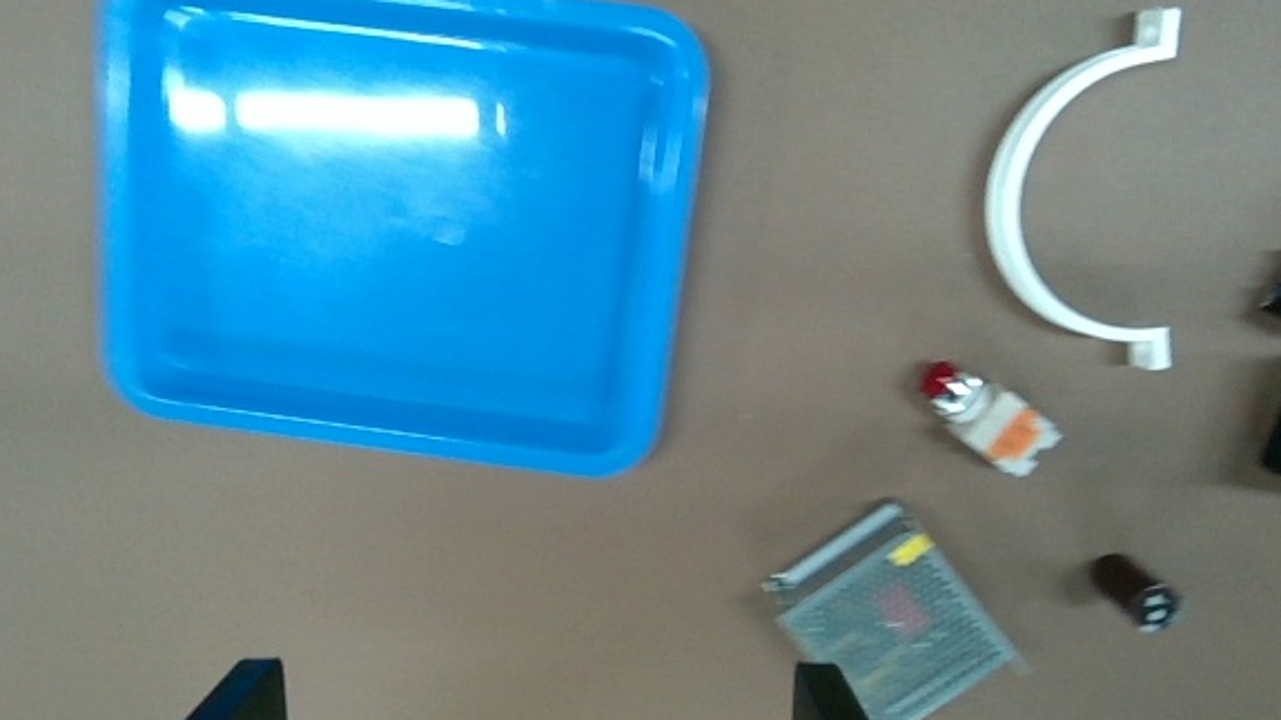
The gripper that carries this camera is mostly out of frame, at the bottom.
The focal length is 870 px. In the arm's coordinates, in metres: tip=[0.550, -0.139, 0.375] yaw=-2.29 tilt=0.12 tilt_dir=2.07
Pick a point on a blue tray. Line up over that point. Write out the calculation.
Blue tray: at (399, 197)
Spot straight below the gripper: (599, 367)
Error right in the image ≈ -0.116 m
Error up in the image ≈ 0.103 m
Image right, in the arm's axes = (cos(yaw), sin(yaw)) = (cos(-2.29), sin(-2.29)) = (-0.659, -0.752)
Image up, in the arm's axes = (-sin(yaw), cos(yaw)) = (0.752, -0.659)
Move = error right × image right + error up × image up = -0.116 × (-0.659, -0.752) + 0.103 × (0.752, -0.659) = (0.154, 0.019) m
Target = tip + move = (0.550, -0.139) + (0.154, 0.019) = (0.704, -0.120) m
Length of the move = √(0.154² + 0.019²) = 0.155 m
Lined up before moving (within 0.02 m)? 0.155 ≥ 0.02, so no
